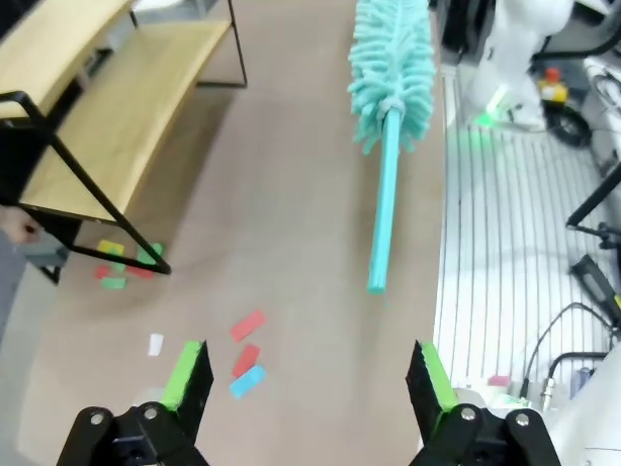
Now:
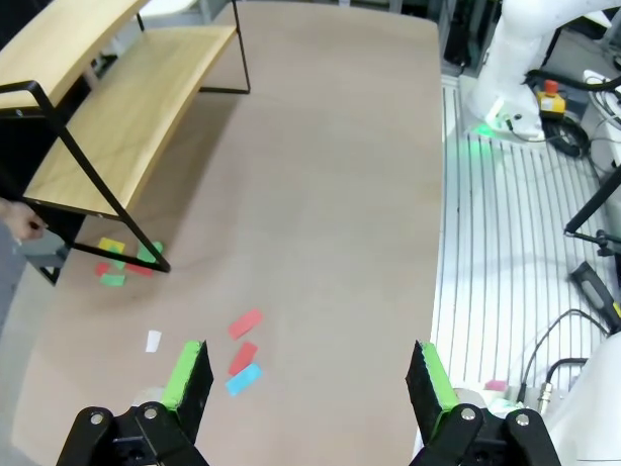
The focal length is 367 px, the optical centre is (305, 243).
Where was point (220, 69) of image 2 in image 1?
[217, 63]
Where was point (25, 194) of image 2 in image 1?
[21, 200]
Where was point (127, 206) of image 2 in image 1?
[125, 210]
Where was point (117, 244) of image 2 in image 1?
[117, 246]
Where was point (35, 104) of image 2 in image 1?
[25, 115]
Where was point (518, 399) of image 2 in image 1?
[521, 395]
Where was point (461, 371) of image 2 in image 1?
[464, 367]
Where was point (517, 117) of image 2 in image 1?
[518, 107]
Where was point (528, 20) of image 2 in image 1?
[529, 11]
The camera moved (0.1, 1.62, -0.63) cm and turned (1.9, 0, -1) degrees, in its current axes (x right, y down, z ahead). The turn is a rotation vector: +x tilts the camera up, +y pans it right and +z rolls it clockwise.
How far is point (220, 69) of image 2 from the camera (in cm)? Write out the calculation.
In image 1: (217, 63)
Lens distortion: too large to triangulate
Estimated depth ≈ 75.3 cm
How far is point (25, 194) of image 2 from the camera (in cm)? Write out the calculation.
In image 1: (21, 200)
Lens distortion: too large to triangulate
Estimated depth ≈ 41.4 cm
